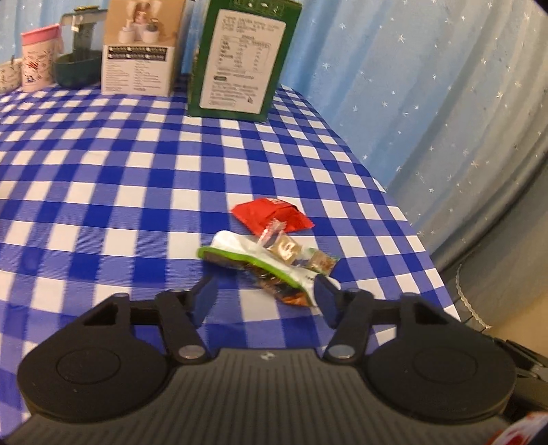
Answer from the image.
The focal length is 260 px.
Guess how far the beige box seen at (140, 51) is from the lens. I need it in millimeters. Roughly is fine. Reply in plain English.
In this image, the depth of the beige box seen at (140, 51) is roughly 314 mm.

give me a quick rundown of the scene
A table with a blue and white checked cloth has a small pile of packets near the gripper, in red, gold and white with green. Boxes and containers stand at the far end, including a green box with a pale label. A light blue curtain hangs behind the table.

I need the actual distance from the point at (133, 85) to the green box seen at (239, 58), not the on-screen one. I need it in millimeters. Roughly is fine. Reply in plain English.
Between the point at (133, 85) and the green box seen at (239, 58), the distance is 199 mm.

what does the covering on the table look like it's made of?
It looks like woven fabric.

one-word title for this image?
Snacks

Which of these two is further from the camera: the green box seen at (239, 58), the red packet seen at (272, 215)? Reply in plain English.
Out of the green box seen at (239, 58) and the red packet seen at (272, 215), the one further from the camera is the green box.

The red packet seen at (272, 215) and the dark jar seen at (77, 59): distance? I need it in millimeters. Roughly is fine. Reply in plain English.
The straight-line distance between the red packet seen at (272, 215) and the dark jar seen at (77, 59) is 480 mm.

